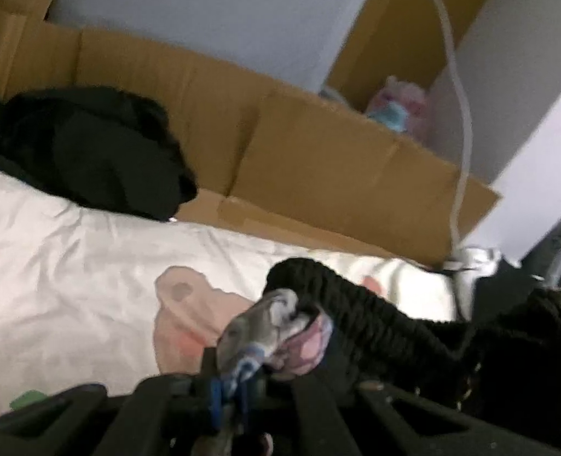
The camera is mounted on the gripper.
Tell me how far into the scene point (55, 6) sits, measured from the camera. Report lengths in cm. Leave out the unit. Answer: 46.8
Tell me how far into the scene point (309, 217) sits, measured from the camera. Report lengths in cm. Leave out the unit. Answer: 69.5
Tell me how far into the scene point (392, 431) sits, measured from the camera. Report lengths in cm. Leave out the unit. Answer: 7.0
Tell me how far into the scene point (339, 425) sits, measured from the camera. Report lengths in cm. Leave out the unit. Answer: 7.3
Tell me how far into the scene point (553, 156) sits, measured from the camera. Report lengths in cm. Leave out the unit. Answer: 58.3
